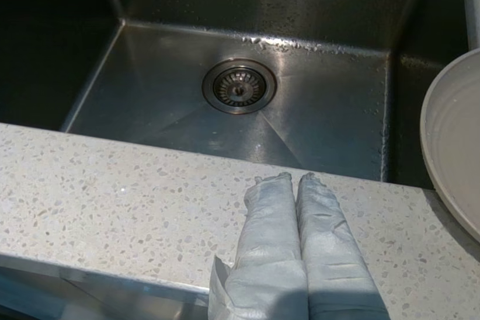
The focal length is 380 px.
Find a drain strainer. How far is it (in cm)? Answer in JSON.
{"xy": [240, 81], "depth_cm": 58.6}
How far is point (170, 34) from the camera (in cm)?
64.4
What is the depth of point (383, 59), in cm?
58.6
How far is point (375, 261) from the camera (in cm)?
23.4
